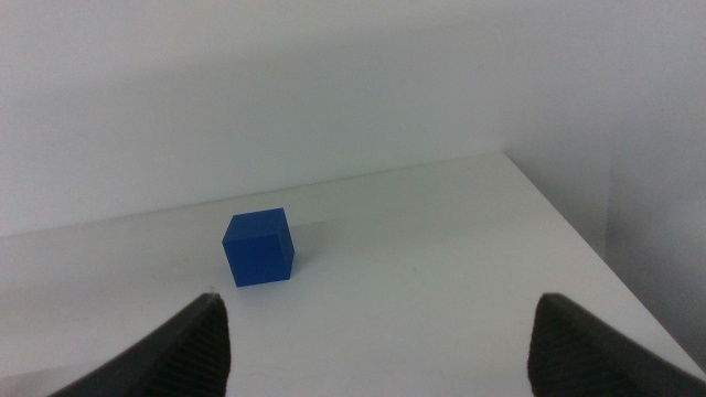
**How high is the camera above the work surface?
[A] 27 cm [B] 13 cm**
A

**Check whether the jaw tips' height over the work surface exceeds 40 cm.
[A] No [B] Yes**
A

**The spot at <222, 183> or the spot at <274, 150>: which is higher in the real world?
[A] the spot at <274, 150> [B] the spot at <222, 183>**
A

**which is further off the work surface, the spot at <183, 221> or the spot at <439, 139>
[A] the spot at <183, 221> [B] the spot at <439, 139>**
B

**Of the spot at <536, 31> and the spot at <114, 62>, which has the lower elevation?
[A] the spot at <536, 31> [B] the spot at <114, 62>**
A

